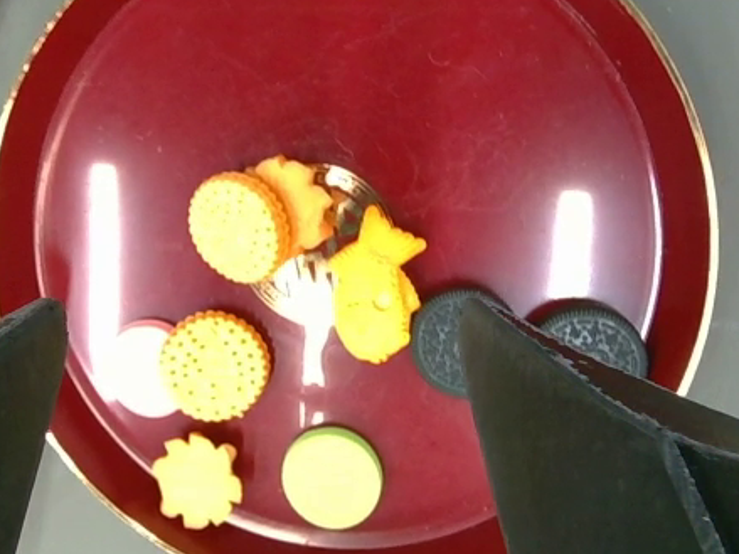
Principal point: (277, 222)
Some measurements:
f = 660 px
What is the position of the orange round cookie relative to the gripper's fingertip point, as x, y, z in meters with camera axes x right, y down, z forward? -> (-0.012, -0.019, 0.126)
